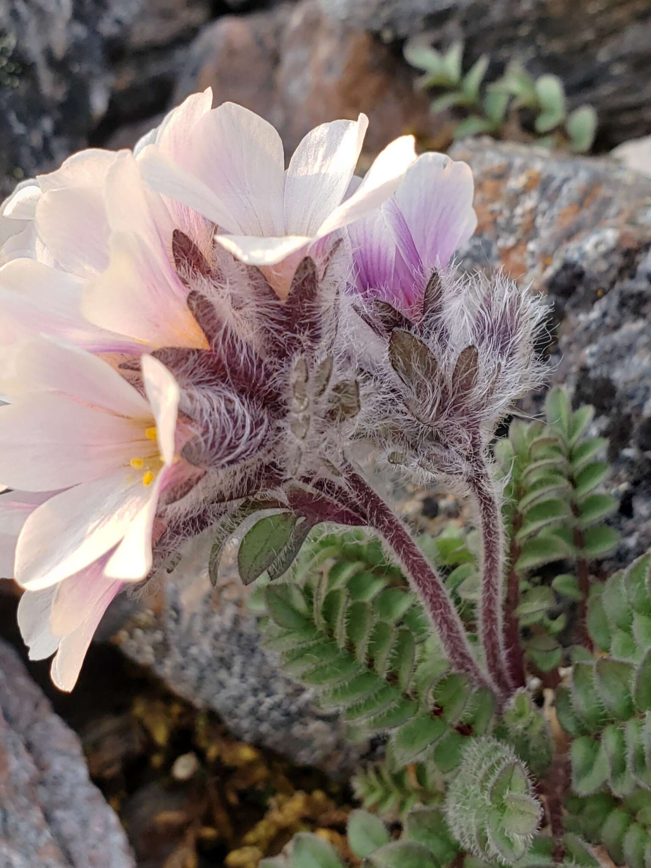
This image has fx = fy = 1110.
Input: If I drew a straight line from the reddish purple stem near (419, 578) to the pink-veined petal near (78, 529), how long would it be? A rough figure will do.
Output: 4 cm
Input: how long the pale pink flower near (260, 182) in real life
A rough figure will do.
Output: 2 cm
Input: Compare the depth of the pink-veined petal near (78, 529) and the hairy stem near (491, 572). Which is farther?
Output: The hairy stem
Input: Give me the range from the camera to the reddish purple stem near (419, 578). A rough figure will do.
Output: 12 cm
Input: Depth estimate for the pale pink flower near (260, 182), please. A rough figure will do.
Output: 10 cm
